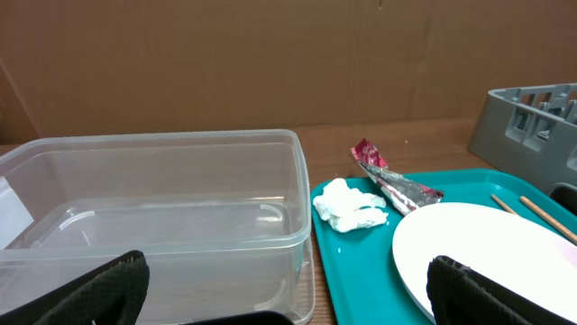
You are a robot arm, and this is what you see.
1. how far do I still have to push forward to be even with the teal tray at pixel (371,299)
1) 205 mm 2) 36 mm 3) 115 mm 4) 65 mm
3
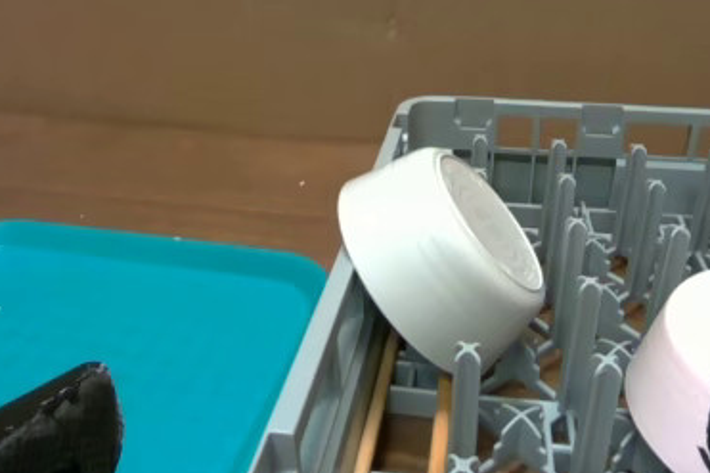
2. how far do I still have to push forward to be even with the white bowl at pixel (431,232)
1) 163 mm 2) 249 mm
1
